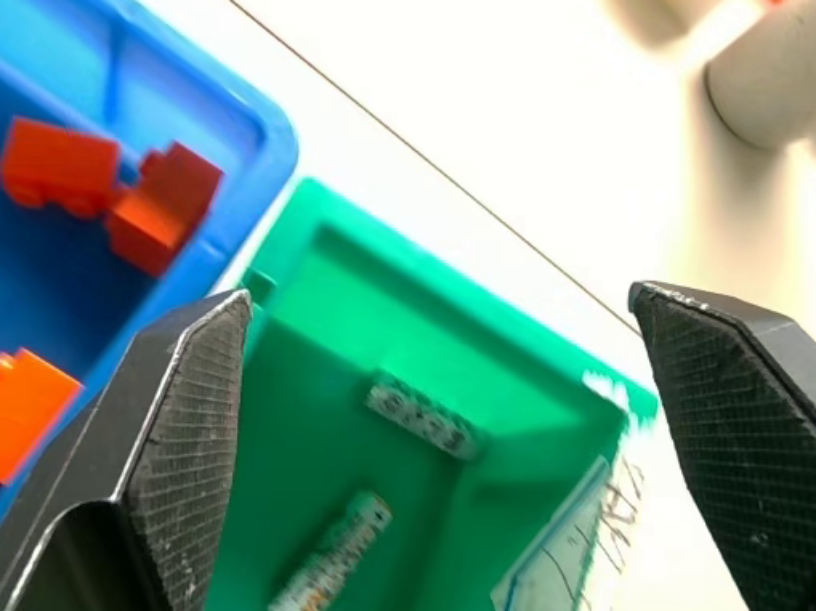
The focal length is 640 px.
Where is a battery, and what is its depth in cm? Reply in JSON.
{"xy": [313, 587], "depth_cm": 19.6}
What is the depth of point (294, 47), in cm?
27.0
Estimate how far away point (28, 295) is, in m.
0.187
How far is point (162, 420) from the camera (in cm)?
6.4
